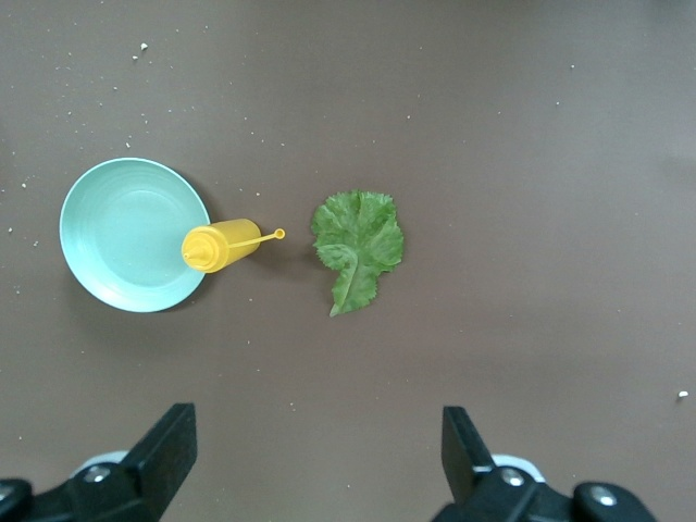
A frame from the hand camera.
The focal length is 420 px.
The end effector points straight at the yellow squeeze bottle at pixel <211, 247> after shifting 12.2 centimetres to the left and 4.6 centimetres up.
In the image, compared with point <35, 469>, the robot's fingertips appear higher.
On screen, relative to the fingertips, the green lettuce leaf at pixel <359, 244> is higher.
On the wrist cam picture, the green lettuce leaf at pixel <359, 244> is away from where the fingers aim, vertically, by 3.9 centimetres up.
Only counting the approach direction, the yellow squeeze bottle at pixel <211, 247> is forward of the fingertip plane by 25.1 centimetres.
